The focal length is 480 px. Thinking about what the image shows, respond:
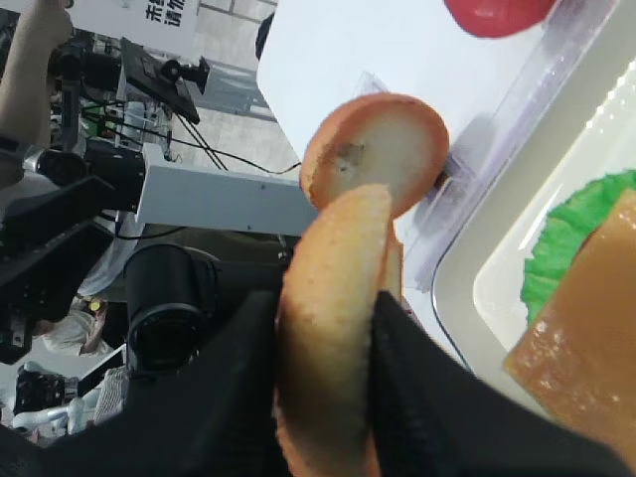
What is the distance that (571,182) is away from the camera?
25.0cm

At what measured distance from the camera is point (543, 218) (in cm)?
26.4

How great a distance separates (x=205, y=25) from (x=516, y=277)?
3144 mm

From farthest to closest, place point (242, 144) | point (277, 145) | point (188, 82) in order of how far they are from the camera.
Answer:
point (242, 144) > point (277, 145) > point (188, 82)

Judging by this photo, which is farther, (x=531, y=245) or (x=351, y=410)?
(x=531, y=245)

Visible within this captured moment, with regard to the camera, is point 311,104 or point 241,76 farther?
point 241,76

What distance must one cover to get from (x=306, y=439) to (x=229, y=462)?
4.4cm

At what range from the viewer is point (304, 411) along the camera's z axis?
10.3 centimetres

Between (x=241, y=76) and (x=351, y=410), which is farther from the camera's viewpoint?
(x=241, y=76)

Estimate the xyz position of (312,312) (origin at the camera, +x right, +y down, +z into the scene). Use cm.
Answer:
(-0.2, 1.9, 10.5)

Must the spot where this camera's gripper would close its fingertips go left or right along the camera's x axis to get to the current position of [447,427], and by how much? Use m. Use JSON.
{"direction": "right", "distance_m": 0.017}

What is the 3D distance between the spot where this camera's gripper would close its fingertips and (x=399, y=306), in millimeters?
24

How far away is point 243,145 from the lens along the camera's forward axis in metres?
3.095

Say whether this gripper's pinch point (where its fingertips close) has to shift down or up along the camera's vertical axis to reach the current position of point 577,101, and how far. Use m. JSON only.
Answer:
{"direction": "up", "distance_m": 0.084}

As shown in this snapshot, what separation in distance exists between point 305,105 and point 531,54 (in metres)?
0.283

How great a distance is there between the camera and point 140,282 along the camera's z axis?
0.422m

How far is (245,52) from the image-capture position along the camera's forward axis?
125.17 inches

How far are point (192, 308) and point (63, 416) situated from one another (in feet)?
10.913

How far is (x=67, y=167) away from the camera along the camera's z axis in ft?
2.687

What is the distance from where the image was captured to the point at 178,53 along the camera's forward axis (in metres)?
2.538

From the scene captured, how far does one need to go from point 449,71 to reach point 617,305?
220mm

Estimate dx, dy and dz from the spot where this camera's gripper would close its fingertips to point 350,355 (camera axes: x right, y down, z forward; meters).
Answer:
(0.007, 0.002, -0.021)

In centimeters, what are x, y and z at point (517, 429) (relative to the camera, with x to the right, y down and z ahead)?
(2.5, 2.6, 6.2)

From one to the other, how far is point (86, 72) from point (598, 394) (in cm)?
146.1

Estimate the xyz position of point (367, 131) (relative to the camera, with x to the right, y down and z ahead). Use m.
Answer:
(0.027, -0.054, 0.284)

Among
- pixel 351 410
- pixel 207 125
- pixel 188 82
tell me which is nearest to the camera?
pixel 351 410

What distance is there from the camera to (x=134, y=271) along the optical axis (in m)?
0.436
